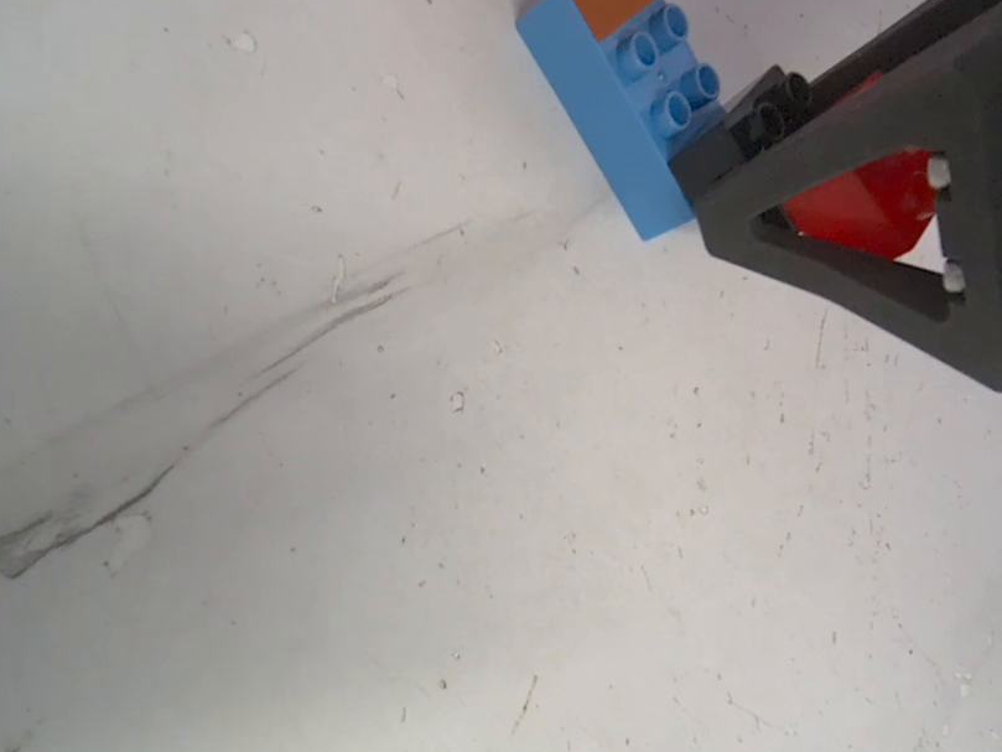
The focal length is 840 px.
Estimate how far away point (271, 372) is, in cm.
16.9
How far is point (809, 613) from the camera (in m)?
0.253
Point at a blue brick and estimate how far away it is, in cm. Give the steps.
Location: (631, 84)
Edge pixels: (579, 131), (697, 62)
Span in pixels = √((697 - 579)² + (131 - 62)²) = 137 px
Physical span ≈ 3.5 cm
Distance from the camera = focal length · physical span / span in pixels = 840 · 3.5 / 137 = 21.5 cm
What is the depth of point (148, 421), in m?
0.155
